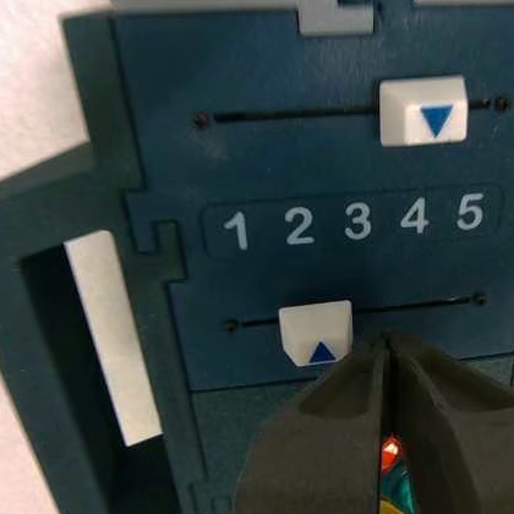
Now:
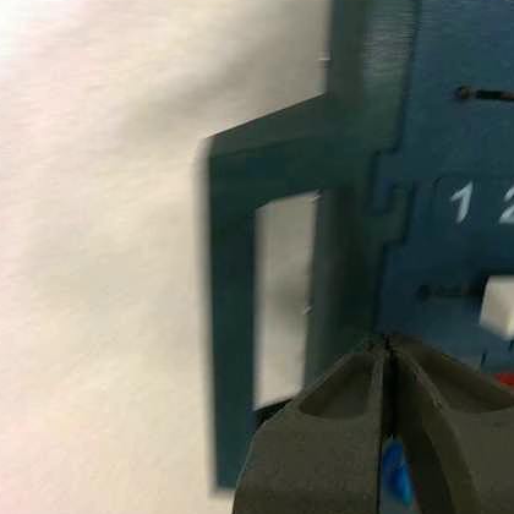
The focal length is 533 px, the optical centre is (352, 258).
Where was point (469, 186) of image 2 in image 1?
[240, 213]
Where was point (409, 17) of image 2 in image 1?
[110, 50]
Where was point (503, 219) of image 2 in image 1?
[291, 242]
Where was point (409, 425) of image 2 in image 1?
on the gripper
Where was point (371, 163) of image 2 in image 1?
[122, 203]
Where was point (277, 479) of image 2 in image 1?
on the gripper
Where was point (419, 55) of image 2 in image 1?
[136, 86]
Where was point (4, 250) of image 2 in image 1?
out of view
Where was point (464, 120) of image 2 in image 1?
[211, 147]
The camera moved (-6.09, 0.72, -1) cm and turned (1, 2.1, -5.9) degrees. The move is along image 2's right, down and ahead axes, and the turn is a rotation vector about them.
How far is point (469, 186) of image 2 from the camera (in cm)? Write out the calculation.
Same point in image 1: (240, 213)
Lens distortion: small
Without the rotation = (240, 213) rotated by (-1, -2.1, 5.9) degrees = (224, 210)
Disparity in x = 224 - 469 = -245 px
Pixels from centre = 224 - 352 = -128 px
Depth = (focal length × move right - pixels from centre × move ahead) / disparity = (533 × (-6.09) - (-128) × (-1)) / (-245) = (-3245.97 - 128) / (-245) = -3373.97 / (-245) = 13.8 cm
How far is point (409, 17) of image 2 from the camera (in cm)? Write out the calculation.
Same point in image 1: (110, 50)
Lens distortion: small
Without the rotation = (110, 50) rotated by (-1, -2.1, 5.9) degrees = (110, 32)
Disparity in x = 110 - 409 = -299 px
Pixels from centre = 110 - 352 = -242 px
Depth = (focal length × move right - pixels from centre × move ahead) / disparity = (533 × (-6.09) - (-242) × (-1)) / (-299) = (-3245.97 - 242) / (-299) = -3487.97 / (-299) = 11.7 cm
